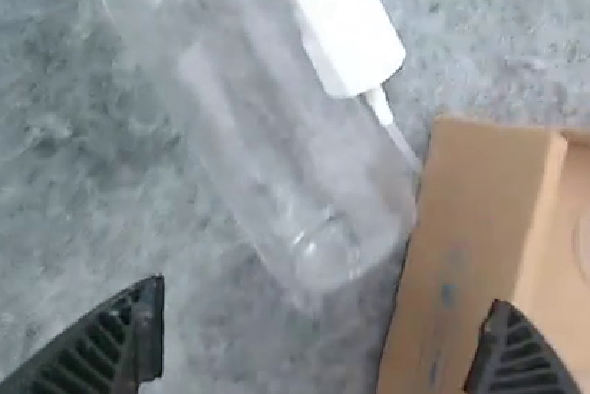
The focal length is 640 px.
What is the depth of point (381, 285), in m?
0.204
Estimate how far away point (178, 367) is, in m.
0.190
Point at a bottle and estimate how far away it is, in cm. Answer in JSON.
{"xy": [313, 181], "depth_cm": 19.5}
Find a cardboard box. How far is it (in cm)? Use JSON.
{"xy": [504, 191], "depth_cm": 16.3}
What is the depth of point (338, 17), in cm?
18.4
